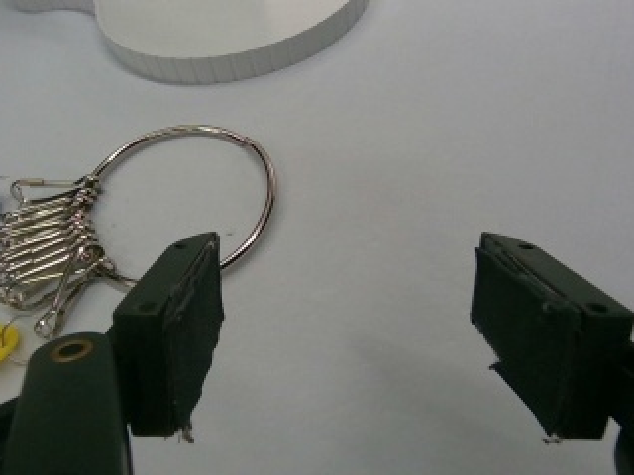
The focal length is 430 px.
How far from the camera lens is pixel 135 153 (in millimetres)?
205

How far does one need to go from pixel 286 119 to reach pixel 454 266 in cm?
10.6

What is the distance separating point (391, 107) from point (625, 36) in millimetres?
126

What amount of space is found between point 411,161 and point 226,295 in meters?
0.10

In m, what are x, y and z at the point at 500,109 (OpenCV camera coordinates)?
(0.084, -0.058, 0.197)

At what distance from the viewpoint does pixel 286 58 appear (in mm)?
226

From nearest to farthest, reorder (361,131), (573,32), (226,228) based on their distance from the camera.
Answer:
(226,228), (361,131), (573,32)

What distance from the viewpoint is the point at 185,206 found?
0.18 meters

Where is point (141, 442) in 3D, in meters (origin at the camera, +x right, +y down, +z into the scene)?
(-0.054, 0.064, 0.132)

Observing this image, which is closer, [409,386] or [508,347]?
[508,347]

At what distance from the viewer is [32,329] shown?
157 millimetres

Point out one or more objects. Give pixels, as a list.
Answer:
- large steel key ring [189,169]

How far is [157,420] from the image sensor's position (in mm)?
67

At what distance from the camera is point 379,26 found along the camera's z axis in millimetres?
241

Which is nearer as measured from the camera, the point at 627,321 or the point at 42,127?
the point at 627,321

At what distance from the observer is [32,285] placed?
16.0 cm

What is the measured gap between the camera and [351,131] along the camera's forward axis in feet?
0.65

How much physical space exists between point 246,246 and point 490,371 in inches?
3.74
